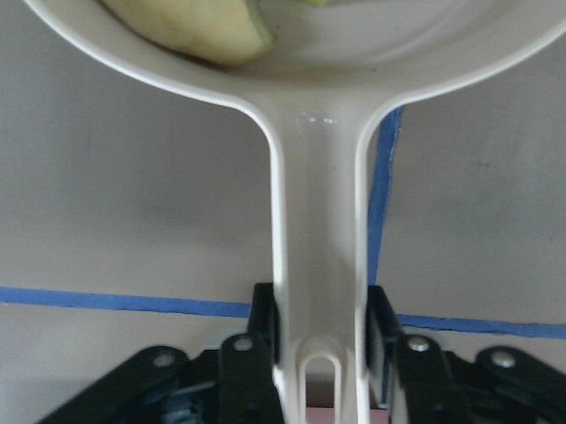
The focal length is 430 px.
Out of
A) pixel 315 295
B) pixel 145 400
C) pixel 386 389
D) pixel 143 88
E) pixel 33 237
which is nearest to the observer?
pixel 145 400

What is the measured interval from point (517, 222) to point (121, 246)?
8.20 inches

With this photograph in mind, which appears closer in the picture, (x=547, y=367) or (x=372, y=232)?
(x=547, y=367)

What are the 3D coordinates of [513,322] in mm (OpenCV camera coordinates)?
(128, 61, 239)

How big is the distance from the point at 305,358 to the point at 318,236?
4.0 centimetres

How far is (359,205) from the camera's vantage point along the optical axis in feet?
0.457

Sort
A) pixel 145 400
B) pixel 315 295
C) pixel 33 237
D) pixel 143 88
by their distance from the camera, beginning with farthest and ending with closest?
pixel 33 237, pixel 143 88, pixel 315 295, pixel 145 400

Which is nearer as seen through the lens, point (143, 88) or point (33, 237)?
point (143, 88)

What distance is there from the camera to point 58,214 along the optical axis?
0.226 metres

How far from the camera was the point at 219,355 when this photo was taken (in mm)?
102

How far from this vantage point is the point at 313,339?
143 mm

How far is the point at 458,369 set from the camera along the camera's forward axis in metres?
0.104

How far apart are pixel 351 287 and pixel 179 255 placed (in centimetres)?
11.9

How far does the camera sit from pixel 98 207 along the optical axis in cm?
22.5

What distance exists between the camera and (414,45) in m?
0.163

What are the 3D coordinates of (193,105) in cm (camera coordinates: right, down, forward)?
(-4.3, -5.1, 21.0)

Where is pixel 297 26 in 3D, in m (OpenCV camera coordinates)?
(0.006, -0.072, 0.168)

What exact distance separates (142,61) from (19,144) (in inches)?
4.74

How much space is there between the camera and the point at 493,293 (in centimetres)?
23.5

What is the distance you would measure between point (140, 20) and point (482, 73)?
11.4 centimetres

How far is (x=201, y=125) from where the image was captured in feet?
0.698

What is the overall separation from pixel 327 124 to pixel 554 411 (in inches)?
3.81

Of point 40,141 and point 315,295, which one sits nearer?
point 315,295
